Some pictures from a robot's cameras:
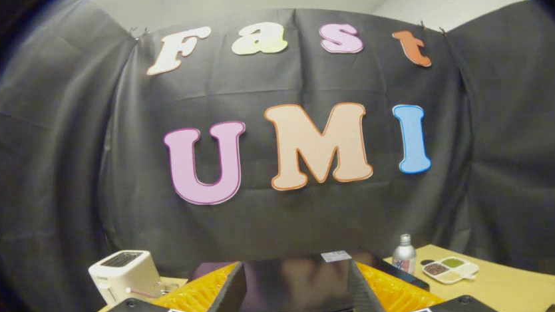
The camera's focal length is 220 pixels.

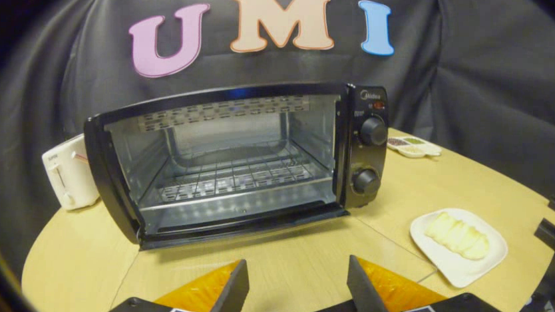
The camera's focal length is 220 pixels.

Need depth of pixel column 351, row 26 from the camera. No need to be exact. 64 centimeters.
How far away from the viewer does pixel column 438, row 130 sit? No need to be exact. 88 centimeters.
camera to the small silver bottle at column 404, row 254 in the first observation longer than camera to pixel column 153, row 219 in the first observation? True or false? False.
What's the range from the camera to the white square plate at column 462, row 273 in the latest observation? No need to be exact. 14 centimeters.
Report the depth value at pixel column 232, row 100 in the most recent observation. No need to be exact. 20 centimeters.
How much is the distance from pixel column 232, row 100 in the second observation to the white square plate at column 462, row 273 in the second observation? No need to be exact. 33 centimeters.
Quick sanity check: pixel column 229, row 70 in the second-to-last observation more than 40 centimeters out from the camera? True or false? True.
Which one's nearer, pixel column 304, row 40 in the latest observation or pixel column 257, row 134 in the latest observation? Pixel column 257, row 134 in the latest observation.
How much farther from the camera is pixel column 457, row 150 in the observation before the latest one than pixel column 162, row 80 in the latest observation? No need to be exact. 12 centimeters.
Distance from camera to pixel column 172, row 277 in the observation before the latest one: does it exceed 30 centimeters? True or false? True.
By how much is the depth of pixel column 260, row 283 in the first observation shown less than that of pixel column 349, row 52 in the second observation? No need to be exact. 41 centimeters.
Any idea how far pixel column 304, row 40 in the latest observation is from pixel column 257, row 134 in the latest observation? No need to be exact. 47 centimeters.
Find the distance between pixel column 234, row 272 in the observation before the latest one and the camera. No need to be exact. 12 centimeters.
